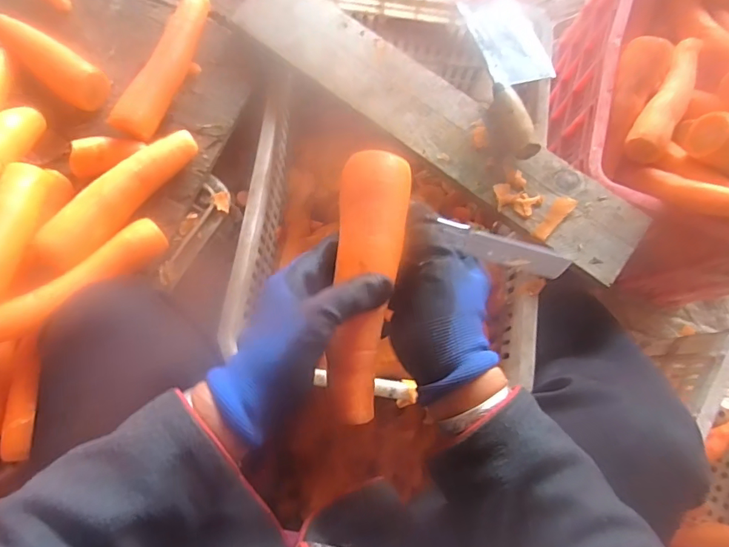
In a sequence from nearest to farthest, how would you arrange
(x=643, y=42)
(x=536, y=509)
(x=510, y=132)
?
(x=536, y=509) → (x=510, y=132) → (x=643, y=42)

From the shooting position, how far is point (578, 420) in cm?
38.0

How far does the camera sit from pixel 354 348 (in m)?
0.332

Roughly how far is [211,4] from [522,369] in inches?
23.37

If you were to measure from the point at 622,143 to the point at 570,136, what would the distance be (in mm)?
96

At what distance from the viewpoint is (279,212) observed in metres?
0.642

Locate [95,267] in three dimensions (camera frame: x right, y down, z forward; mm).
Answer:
(-271, -6, 451)

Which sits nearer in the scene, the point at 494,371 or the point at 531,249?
the point at 494,371

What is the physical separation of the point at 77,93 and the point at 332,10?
1.049 feet

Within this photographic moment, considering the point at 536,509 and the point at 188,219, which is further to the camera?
the point at 188,219

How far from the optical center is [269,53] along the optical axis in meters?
0.563

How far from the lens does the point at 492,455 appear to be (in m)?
0.299

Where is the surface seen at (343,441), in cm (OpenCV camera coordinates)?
(-3.3, 26.2, 71.0)

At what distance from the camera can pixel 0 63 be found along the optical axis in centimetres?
51.9

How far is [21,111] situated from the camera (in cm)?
49.3

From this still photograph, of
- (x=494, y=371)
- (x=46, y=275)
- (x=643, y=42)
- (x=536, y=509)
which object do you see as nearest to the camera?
(x=536, y=509)

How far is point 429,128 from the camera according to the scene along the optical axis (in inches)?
21.41

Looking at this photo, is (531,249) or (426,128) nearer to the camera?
(531,249)

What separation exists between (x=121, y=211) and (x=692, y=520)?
95.0 centimetres

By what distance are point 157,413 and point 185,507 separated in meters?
0.057

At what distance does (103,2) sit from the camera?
57.7 centimetres

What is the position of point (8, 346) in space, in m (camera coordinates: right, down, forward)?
(-0.363, 0.074, 0.454)

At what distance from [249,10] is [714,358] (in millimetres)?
697
